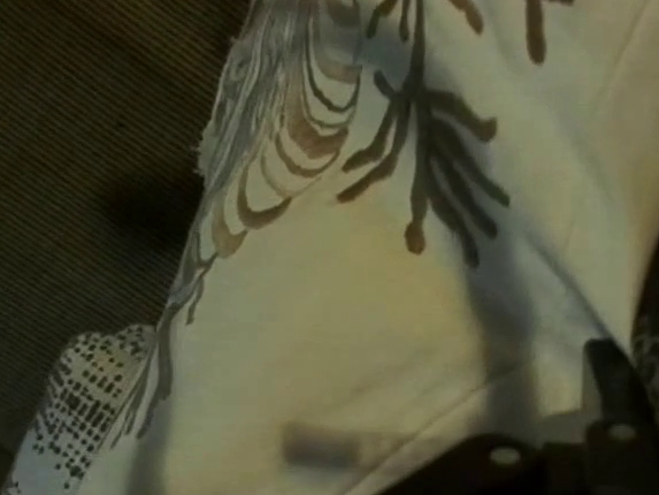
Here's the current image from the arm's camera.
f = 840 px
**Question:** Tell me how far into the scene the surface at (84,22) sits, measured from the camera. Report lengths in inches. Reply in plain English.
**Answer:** The depth is 26.6 inches.

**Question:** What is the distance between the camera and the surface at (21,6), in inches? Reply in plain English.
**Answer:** 26.9 inches, roughly.

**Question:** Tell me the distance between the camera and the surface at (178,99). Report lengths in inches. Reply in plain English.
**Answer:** About 26.5 inches from the camera.

